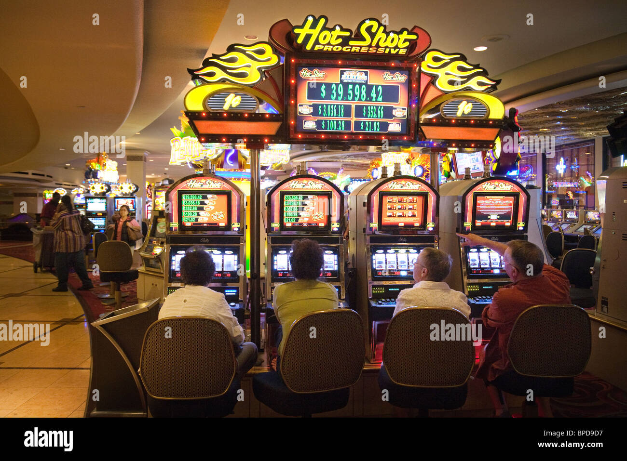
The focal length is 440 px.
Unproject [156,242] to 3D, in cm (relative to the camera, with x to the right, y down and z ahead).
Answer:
(-252, 19, 702)

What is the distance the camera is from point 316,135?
3.56m

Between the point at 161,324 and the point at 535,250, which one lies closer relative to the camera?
the point at 161,324

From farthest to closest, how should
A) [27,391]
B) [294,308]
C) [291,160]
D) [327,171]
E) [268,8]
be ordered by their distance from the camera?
[327,171] > [291,160] > [268,8] > [27,391] > [294,308]

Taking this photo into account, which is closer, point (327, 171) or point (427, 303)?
point (427, 303)

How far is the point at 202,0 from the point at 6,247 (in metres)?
16.2

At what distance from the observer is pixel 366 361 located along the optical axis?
3.88m

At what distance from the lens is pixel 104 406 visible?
9.86 ft

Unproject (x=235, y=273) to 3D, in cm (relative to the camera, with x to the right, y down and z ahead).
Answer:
(-69, 38, 387)

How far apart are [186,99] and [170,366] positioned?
6.95 feet

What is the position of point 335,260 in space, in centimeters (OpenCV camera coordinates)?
(20, 27, 394)

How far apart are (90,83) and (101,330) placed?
485 cm

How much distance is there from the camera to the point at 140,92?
815cm

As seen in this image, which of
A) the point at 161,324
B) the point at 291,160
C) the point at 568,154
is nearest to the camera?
the point at 161,324

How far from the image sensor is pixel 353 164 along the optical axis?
2209cm

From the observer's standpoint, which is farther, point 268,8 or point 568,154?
point 568,154

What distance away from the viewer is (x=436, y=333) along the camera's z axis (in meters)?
2.33

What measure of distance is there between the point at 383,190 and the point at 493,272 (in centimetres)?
133

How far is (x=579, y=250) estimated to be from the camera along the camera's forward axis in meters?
5.80

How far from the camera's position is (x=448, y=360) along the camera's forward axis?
2367 millimetres

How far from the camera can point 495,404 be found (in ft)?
9.82

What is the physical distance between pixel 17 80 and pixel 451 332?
6767 millimetres

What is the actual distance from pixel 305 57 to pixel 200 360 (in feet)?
8.07
